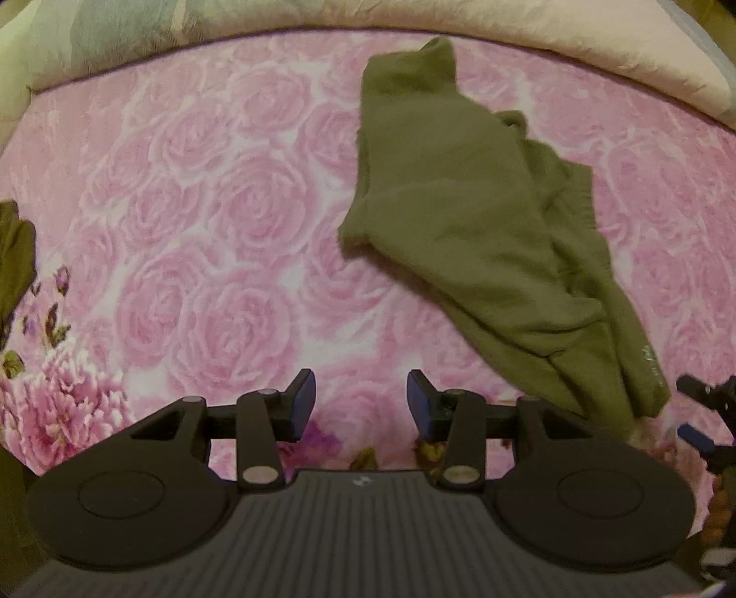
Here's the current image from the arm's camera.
How far back from the lens is the olive garment at column 469, row 216? Answer in a sentence.
Answer: It's about 0.286 m away.
How far back from the lens is the pale quilt at column 529, row 27? Answer in a sentence.
Answer: It's about 0.380 m away.
How far back from the lens is the surface at column 328, row 212? Answer in a sentence.
Answer: It's about 0.343 m away.
How far back from the lens is the surface at column 641, row 308? Answer in a sentence.
Answer: It's about 0.295 m away.
How far back from the lens is the surface at column 566, row 303? Answer in a sentence.
Answer: It's about 0.259 m away.
